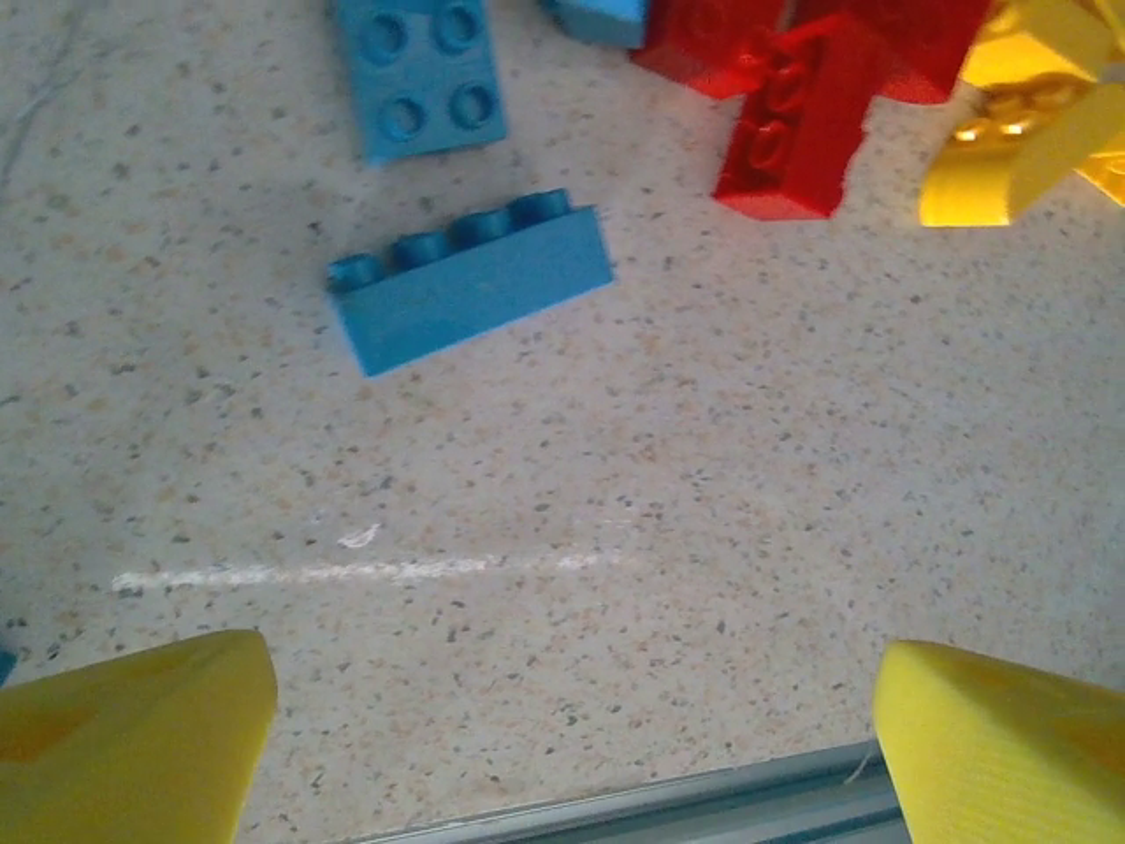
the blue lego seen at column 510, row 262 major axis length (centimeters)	6.2
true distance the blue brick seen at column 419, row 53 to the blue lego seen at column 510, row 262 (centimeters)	4.9
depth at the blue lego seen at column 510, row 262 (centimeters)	15.4
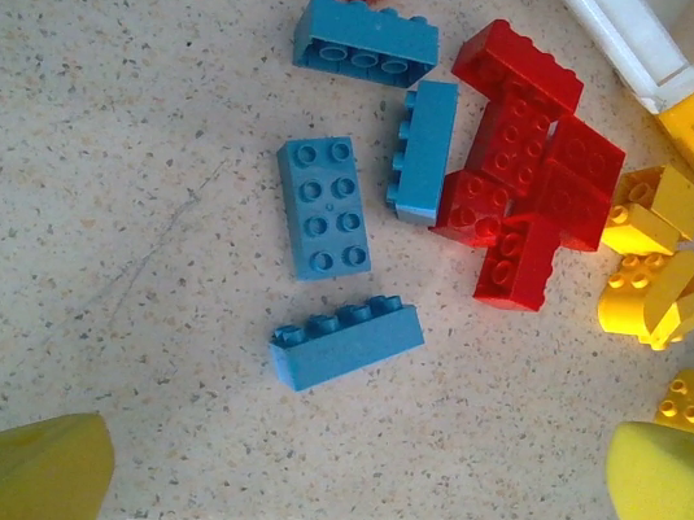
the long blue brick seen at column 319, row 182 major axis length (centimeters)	6.3
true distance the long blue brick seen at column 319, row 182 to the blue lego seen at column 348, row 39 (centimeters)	6.5
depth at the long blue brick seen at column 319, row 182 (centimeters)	22.5
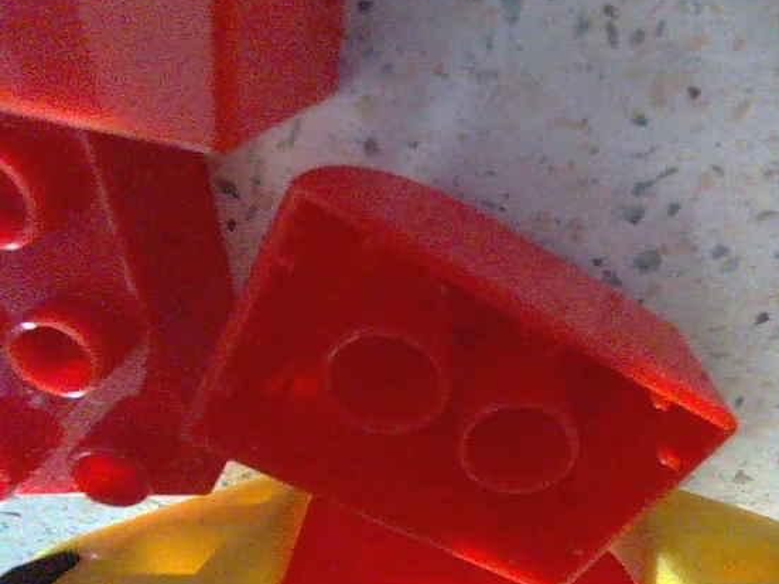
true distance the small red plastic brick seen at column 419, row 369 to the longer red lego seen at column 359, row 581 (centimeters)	3.3
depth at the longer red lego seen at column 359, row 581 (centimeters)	7.1
